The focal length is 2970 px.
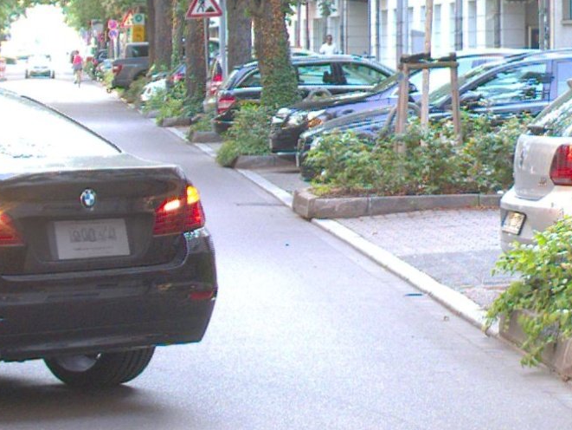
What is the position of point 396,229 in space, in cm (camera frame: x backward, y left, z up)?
(-2601, -97, -12)

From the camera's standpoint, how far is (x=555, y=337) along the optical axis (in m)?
14.6

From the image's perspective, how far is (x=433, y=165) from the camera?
28289mm

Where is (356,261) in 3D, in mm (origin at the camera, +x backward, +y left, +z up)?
(-22668, -534, -349)

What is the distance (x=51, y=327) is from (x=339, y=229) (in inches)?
570

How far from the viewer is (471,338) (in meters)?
16.5

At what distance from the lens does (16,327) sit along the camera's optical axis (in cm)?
1212

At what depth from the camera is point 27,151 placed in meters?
13.3

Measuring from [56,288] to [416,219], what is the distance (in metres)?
15.0

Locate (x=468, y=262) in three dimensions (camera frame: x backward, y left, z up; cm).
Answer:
(-2190, -135, -34)

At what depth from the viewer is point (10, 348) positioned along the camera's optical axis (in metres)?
12.3

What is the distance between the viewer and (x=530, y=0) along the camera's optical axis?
5946 centimetres

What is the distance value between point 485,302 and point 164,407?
5.82 metres

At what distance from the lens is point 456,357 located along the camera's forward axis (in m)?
15.4

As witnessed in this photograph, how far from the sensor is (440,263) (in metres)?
21.7

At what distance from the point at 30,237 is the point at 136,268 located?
515 millimetres
